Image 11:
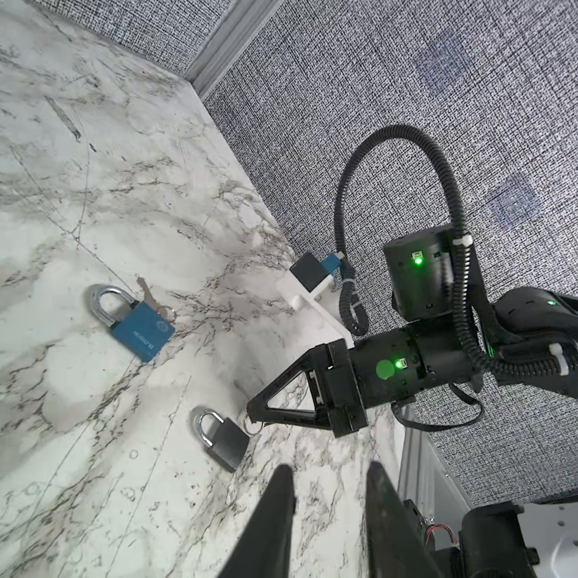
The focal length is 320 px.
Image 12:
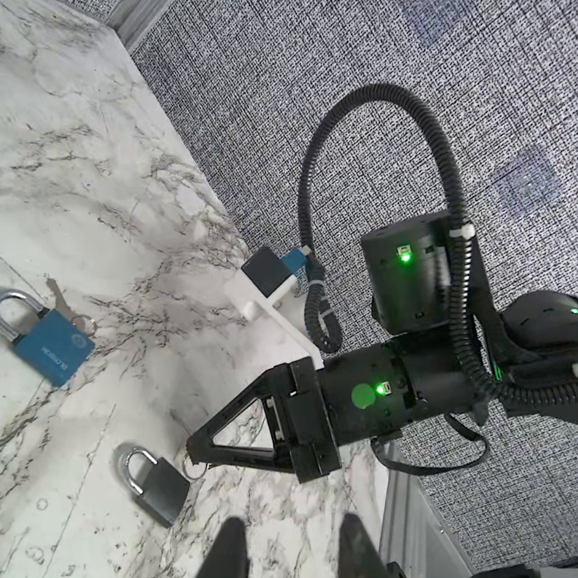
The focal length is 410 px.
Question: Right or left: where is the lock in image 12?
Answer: Left

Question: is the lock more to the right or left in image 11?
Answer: Left

